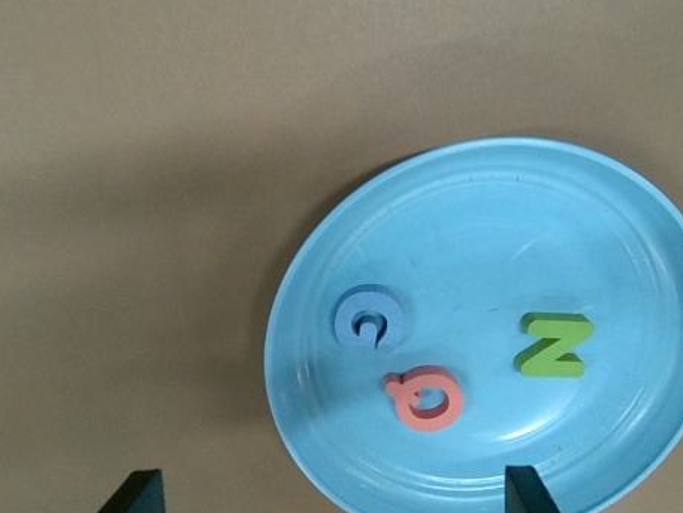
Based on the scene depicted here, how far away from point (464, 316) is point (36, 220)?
0.190 meters

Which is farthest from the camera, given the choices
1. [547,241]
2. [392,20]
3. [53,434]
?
[53,434]

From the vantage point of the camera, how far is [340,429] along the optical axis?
0.899 ft

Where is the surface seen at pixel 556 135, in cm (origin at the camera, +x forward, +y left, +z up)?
(24.0, -9.1, 5.1)

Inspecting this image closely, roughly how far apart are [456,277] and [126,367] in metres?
0.158

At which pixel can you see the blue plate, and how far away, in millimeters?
[638, 237], 243 millimeters

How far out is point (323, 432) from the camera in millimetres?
270

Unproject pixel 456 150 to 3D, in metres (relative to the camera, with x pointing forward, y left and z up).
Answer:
(0.217, -0.044, 0.040)

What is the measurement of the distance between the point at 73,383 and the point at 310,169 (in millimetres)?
151

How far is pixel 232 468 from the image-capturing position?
11.50 inches

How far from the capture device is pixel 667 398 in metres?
0.259

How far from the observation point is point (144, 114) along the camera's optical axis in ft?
0.782

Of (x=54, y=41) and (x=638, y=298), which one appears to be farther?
(x=638, y=298)

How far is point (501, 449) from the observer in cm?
28.4

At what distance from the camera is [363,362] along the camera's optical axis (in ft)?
0.878

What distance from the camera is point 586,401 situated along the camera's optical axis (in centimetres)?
27.4

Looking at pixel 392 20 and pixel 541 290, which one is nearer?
pixel 392 20

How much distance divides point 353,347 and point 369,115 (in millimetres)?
101
